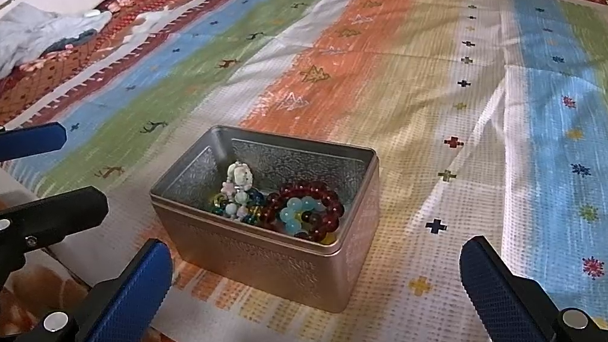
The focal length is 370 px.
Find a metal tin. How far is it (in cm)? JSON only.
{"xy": [298, 270], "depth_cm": 21.0}
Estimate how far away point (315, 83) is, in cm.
46.4
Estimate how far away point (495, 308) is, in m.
0.088
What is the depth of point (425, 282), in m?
0.235
